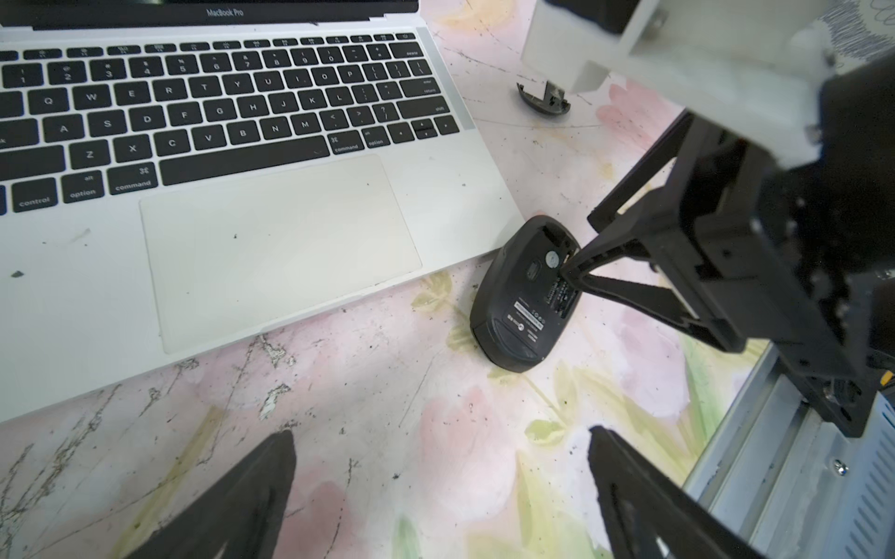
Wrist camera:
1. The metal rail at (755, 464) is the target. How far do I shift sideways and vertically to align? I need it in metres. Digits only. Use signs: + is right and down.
0.222, 0.126
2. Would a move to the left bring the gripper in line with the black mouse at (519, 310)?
No.
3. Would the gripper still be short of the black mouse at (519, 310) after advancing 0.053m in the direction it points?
Yes.
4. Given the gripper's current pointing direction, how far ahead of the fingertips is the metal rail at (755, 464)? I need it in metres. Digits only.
0.077
